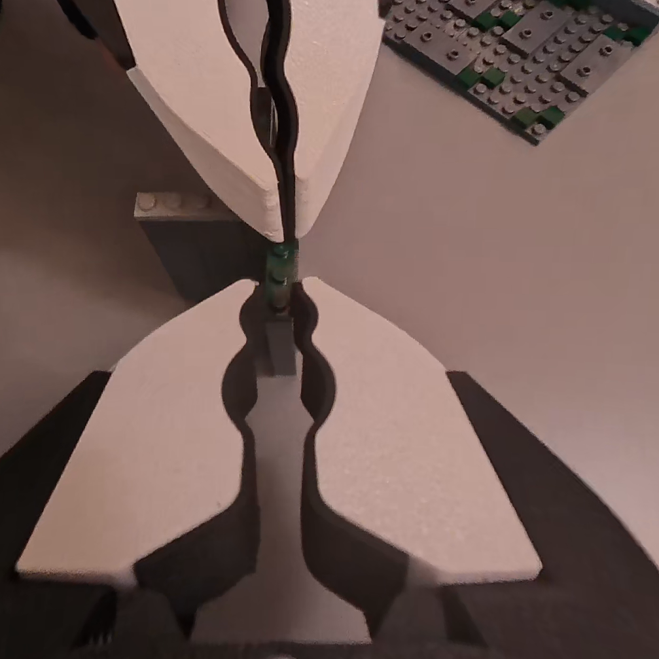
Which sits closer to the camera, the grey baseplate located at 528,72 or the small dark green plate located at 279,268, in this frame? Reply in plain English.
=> The small dark green plate, I think.
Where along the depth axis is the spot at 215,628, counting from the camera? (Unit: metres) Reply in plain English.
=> It's about 0.175 metres away.
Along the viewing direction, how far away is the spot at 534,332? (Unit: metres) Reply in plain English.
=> Somewhere near 0.214 metres.
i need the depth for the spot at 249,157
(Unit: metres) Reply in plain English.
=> It's 0.124 metres away.
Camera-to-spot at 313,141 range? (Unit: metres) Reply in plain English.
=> 0.127 metres.
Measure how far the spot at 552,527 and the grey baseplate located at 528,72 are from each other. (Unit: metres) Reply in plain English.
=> Roughly 0.237 metres.
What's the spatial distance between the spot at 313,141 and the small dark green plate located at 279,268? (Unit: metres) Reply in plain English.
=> About 0.036 metres, straight-line.
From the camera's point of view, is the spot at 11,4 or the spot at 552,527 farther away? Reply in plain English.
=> That would be the spot at 11,4.
